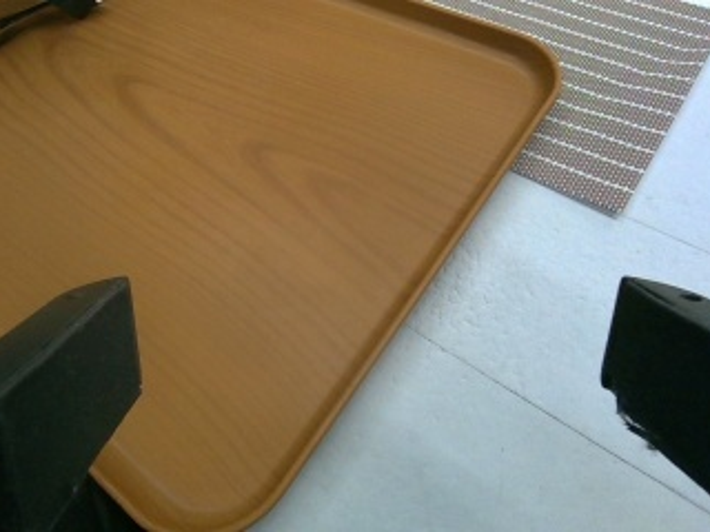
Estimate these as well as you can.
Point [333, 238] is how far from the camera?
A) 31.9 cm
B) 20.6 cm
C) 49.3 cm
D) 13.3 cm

B

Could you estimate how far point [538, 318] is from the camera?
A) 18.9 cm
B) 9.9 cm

A

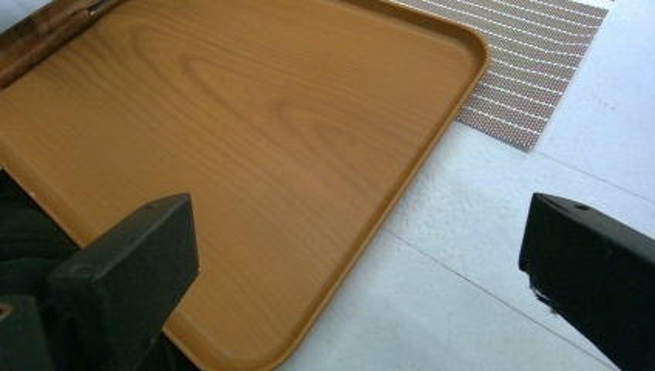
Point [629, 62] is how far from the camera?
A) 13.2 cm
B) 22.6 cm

B

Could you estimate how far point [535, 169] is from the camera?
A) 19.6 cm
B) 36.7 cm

A

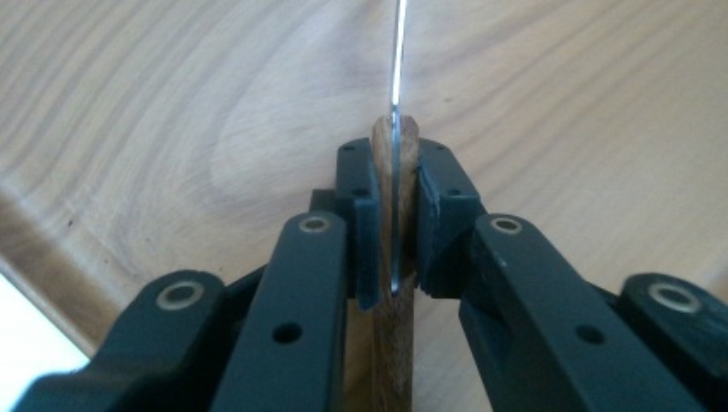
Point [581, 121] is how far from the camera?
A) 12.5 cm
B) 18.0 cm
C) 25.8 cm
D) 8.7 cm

A

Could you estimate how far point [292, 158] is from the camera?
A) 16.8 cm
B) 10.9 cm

B

